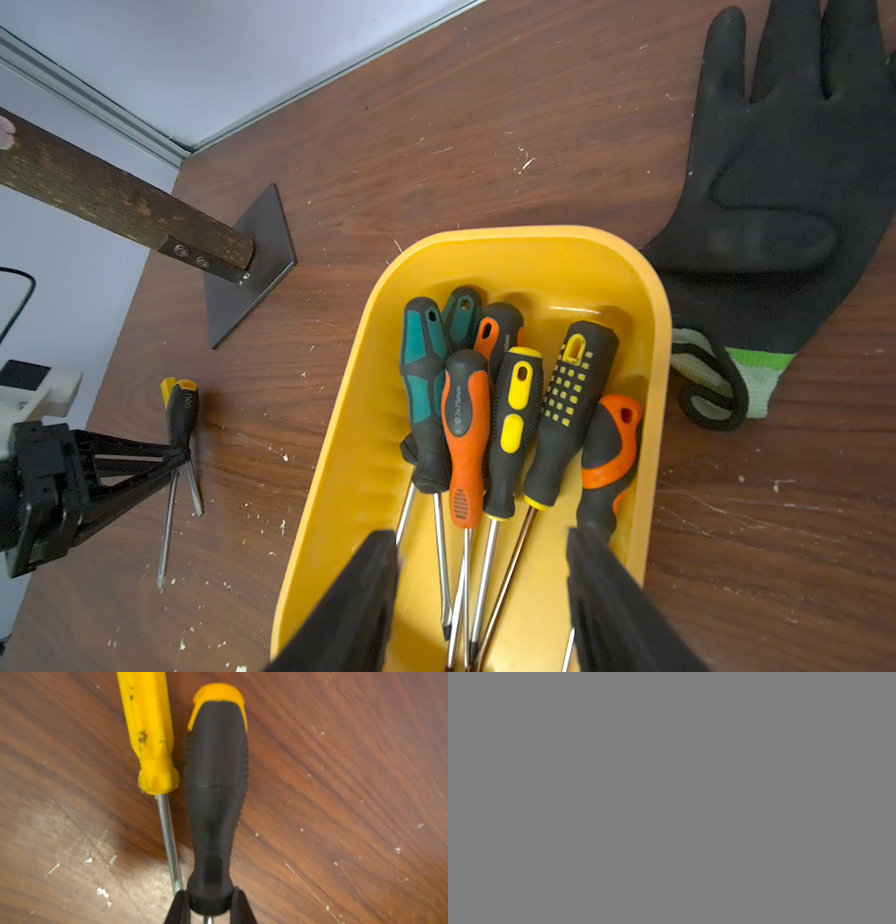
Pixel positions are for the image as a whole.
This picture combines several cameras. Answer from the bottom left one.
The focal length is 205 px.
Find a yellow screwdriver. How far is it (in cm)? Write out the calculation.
Location: (140, 684)
Opposite edges: (130, 742), (173, 734)
Apparent size = sqrt((173 - 130)^2 + (742 - 734)^2) = 44 px
Physical size: about 1.7 cm
Depth = focal length * physical size / apparent size = 205 * 1.7 / 44 = 7.9 cm
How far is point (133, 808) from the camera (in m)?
0.099
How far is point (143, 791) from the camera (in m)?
0.099
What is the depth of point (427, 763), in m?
0.143
